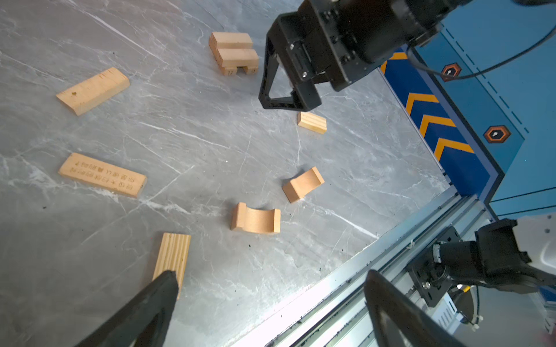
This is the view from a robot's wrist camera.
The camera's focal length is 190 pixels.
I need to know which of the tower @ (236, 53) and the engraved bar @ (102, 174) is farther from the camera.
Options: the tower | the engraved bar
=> the tower
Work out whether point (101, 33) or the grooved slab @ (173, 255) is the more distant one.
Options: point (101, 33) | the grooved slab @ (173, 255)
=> point (101, 33)
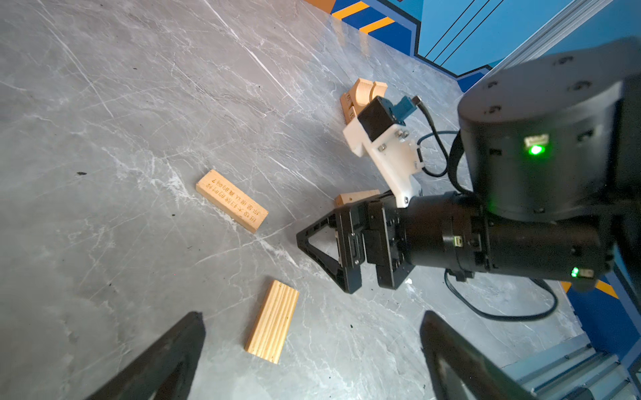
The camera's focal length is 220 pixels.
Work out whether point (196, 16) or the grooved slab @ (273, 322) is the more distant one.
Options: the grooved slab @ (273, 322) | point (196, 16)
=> point (196, 16)
